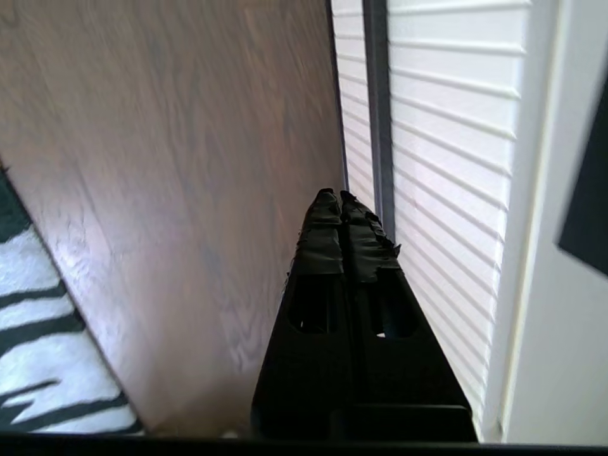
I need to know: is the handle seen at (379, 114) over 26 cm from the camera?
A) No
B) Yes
B) Yes
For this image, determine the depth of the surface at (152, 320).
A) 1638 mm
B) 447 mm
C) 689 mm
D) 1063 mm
C) 689 mm
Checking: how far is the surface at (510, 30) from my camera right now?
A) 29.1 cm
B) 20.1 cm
B) 20.1 cm
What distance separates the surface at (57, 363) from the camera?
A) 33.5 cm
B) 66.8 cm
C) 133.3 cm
B) 66.8 cm
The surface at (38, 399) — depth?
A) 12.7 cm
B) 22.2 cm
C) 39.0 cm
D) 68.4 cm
D) 68.4 cm
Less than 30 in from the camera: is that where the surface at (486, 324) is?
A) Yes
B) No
A) Yes
